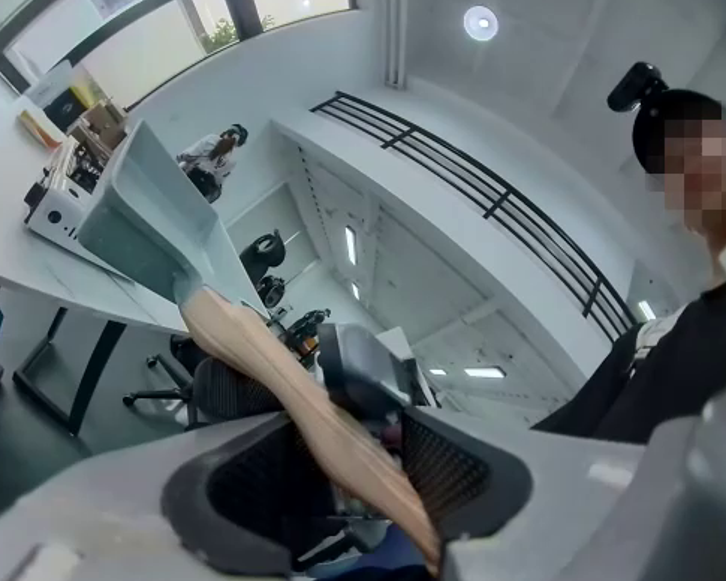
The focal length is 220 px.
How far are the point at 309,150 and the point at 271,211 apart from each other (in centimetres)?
161.9

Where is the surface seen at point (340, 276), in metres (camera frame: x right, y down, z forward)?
(-0.526, -0.337, 5.292)

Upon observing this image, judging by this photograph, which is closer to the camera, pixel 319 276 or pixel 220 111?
pixel 220 111

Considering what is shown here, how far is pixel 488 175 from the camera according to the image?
8.075 feet

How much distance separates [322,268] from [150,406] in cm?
463.5

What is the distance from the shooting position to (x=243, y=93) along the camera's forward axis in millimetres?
2108

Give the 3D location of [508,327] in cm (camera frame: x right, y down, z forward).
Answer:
(180.7, 44.8, 256.9)

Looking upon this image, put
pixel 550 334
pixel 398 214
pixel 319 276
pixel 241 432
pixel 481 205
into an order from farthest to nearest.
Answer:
pixel 319 276, pixel 398 214, pixel 481 205, pixel 550 334, pixel 241 432

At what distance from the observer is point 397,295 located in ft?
14.133

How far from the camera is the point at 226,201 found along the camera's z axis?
122.37 inches

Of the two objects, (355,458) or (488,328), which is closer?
(355,458)

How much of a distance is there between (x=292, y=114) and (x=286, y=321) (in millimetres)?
4231

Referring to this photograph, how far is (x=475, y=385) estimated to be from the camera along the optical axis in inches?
172.33

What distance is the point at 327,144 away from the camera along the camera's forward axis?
8.264ft

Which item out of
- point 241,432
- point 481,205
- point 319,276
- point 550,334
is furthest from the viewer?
point 319,276

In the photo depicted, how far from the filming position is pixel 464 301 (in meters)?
2.923

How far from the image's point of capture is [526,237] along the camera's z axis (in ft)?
7.380

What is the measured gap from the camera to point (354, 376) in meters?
0.092

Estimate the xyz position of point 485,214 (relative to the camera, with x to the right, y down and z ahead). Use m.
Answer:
(1.383, -0.843, 2.337)

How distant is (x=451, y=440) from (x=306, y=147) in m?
3.450

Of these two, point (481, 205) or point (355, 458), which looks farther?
point (481, 205)

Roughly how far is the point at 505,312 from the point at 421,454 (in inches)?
113.60

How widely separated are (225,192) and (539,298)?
169.61 inches
